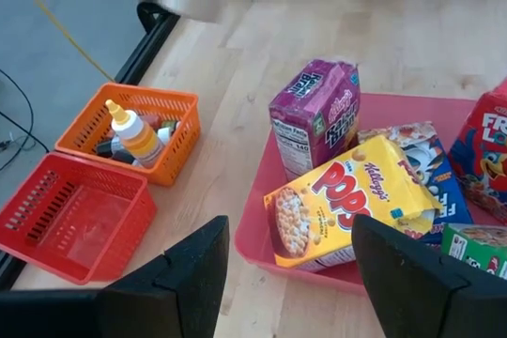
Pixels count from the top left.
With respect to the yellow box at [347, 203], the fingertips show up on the left side of the frame.
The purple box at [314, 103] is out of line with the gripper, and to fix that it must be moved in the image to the left.
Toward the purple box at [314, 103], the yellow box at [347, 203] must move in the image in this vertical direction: up.
